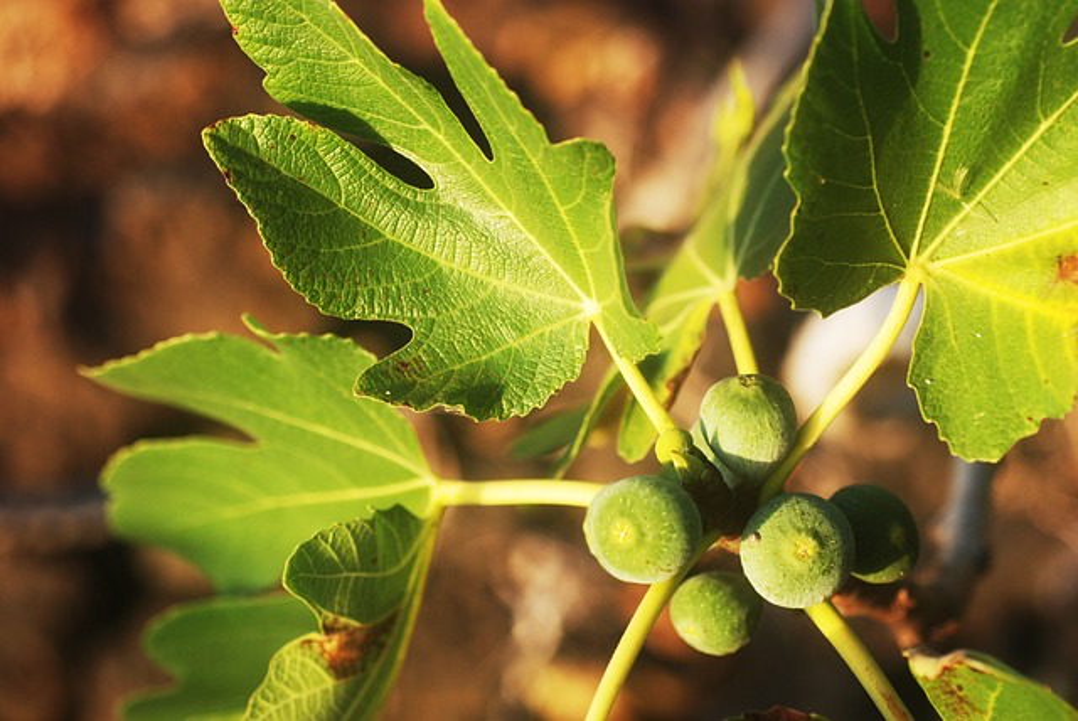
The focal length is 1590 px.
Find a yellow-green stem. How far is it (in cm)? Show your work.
Pixel: (846, 386)
Endpoints: (762, 501), (918, 280)
Span in pixels = √((918 - 762)² + (501 - 280)²) = 271 px
Physical span ≈ 6.2 cm
Depth = focal length × physical span / span in pixels = 1590 × 6.2 / 271 = 36.4 cm
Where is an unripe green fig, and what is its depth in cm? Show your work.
Pixel: (797, 550)
Endpoints: (767, 598), (827, 501)
Span in pixels = √((827 - 767)² + (598 - 501)²) = 114 px
Physical span ≈ 2.5 cm
Depth = focal length × physical span / span in pixels = 1590 × 2.5 / 114 = 34.9 cm
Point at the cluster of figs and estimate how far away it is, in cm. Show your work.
Pixel: (770, 536)
Endpoints: (585, 519), (915, 529)
Span in pixels = √((915 - 585)² + (529 - 519)²) = 330 px
Physical span ≈ 7.3 cm
Depth = focal length × physical span / span in pixels = 1590 × 7.3 / 330 = 35.2 cm
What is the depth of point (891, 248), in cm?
35.5
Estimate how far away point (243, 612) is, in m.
0.464
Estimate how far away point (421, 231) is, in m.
0.374
